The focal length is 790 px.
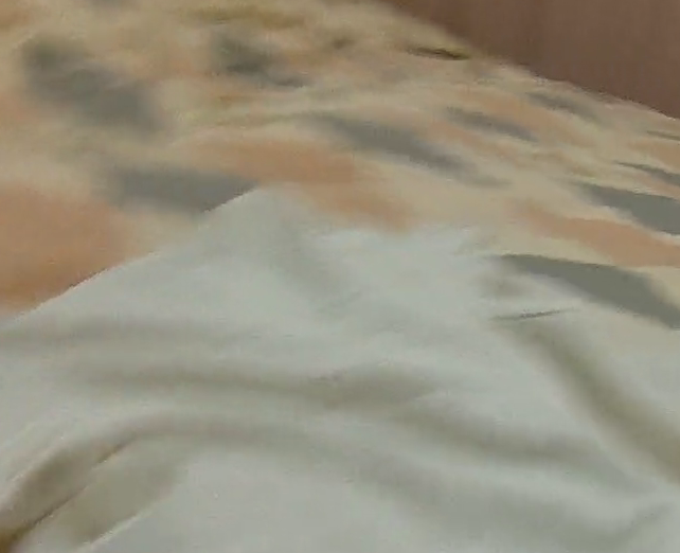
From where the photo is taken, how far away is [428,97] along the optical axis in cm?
97.3

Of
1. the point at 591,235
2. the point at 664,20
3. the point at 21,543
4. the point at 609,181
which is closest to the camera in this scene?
the point at 21,543

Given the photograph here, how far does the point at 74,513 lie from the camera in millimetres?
230

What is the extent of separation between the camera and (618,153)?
1.01 meters

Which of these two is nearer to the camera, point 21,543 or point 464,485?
point 21,543

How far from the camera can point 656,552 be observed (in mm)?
253

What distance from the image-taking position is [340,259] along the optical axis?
0.43 m

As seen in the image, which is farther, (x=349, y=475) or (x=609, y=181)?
(x=609, y=181)

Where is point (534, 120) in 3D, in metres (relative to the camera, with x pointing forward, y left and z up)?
(1.023, -0.256, 0.216)

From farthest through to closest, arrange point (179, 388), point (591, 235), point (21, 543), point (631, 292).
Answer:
point (591, 235) > point (631, 292) > point (179, 388) > point (21, 543)

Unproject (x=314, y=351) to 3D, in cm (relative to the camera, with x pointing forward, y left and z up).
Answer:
(33.0, 1.1, -3.1)

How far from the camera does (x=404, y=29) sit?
4.618 feet

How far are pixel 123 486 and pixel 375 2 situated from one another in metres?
1.34

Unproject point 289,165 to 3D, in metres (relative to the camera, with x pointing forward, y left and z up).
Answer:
(0.611, 0.039, 0.087)

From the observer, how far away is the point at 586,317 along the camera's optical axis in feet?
1.32

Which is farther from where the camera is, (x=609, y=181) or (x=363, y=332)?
(x=609, y=181)

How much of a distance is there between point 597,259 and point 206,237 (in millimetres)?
311

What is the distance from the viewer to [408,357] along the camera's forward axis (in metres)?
0.34

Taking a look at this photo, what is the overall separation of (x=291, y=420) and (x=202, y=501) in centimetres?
5.4

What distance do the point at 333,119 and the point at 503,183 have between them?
0.17 meters

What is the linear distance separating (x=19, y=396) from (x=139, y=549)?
0.10 metres

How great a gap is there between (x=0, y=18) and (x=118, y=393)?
0.58 meters

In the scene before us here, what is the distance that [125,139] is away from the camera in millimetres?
576
